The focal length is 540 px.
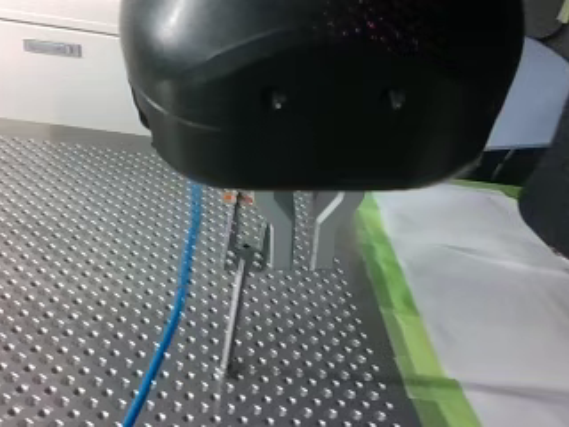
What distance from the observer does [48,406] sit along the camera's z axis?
37.4cm

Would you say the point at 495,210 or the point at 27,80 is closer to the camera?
the point at 495,210

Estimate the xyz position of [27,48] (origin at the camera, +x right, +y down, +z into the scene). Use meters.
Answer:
(-0.549, -0.352, 1.150)

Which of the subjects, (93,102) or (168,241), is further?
(93,102)

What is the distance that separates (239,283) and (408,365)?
0.620ft

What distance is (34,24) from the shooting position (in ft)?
3.70

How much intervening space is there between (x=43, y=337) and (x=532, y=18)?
1166 millimetres

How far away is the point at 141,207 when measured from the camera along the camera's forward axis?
63.2 cm

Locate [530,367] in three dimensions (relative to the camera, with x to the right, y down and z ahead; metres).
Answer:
(0.235, 0.147, 0.525)

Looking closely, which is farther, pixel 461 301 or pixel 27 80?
pixel 27 80

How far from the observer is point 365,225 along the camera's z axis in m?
0.69

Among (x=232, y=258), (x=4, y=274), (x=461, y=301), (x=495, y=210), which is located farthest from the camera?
(x=495, y=210)

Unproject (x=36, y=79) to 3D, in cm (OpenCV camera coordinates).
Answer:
(-54.6, -29.6, 118.2)

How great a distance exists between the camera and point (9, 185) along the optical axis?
24.25 inches

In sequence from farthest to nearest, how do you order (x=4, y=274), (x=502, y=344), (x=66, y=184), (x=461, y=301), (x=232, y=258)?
(x=66, y=184)
(x=461, y=301)
(x=502, y=344)
(x=4, y=274)
(x=232, y=258)

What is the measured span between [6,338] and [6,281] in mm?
75

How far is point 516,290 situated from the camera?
2.159ft

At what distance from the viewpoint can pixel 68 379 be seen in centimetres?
40.0

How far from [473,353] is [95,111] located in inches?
39.81

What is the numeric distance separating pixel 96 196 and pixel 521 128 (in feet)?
2.27

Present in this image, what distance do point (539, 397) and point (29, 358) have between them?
0.43m

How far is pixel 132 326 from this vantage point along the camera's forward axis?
45.9 centimetres

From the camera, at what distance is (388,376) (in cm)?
46.7
